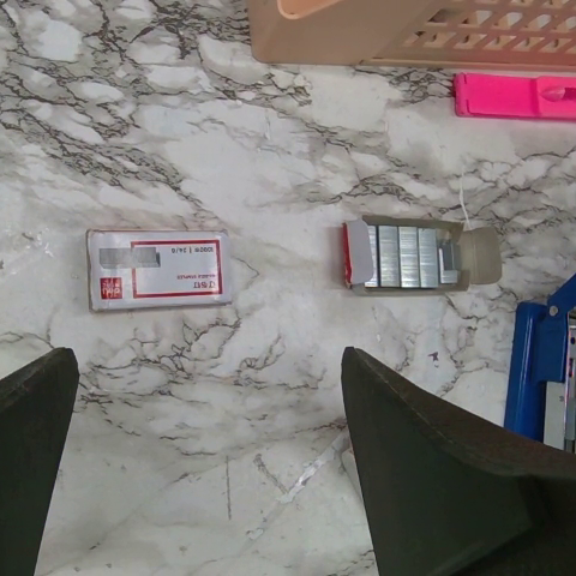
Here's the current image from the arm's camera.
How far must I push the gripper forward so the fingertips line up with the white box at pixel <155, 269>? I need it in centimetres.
8.7 cm
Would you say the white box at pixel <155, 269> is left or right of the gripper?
left
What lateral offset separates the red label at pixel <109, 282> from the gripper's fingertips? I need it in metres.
0.049 m to the left
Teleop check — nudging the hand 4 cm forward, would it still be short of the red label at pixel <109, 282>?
yes
